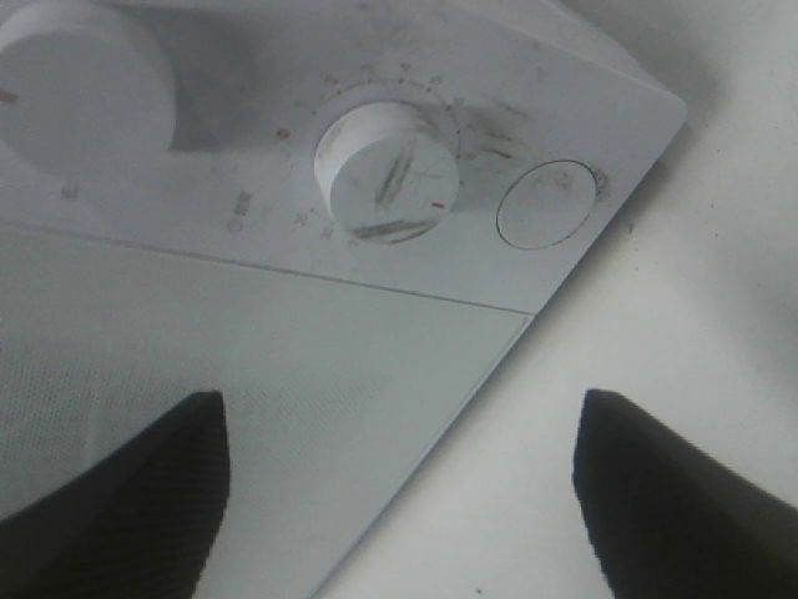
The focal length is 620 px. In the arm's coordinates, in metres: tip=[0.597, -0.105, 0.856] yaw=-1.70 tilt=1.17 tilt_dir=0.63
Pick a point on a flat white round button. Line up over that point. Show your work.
Flat white round button: pixel (549, 206)
Where the gripper would land: (751, 463)
Error right in the picture ≈ -0.023 m
Error up in the picture ≈ 0.081 m
Picture right, in the arm's axes = (cos(yaw), sin(yaw)) = (cos(-1.70), sin(-1.70)) = (-0.129, -0.992)
Picture up, in the arm's axes = (-sin(yaw), cos(yaw)) = (0.992, -0.129)
Move = error right × picture right + error up × picture up = -0.023 × (-0.129, -0.992) + 0.081 × (0.992, -0.129) = (0.083, 0.012) m
Goal = tip + move = (0.597, -0.105) + (0.083, 0.012) = (0.680, -0.093) m
Distance to move = √(0.083² + 0.012²) = 0.084 m
Lined up before the move (within 0.02 m)? 0.084 ≥ 0.02, so no
